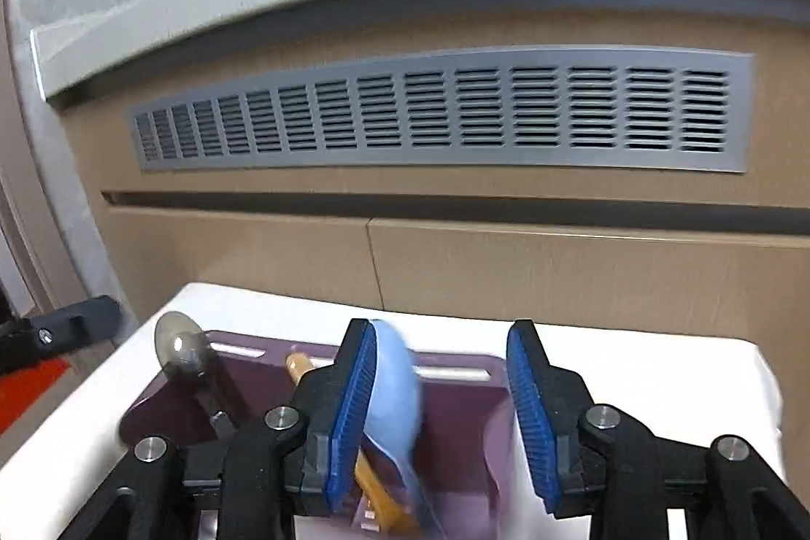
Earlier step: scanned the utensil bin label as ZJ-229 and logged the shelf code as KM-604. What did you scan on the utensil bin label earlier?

The utensil bin label was scanned as ZJ-229.

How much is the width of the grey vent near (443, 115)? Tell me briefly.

Approximately 8.0 cm.

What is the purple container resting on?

A white surface

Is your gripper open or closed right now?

Your gripper is open.

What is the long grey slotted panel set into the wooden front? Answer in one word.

Vent

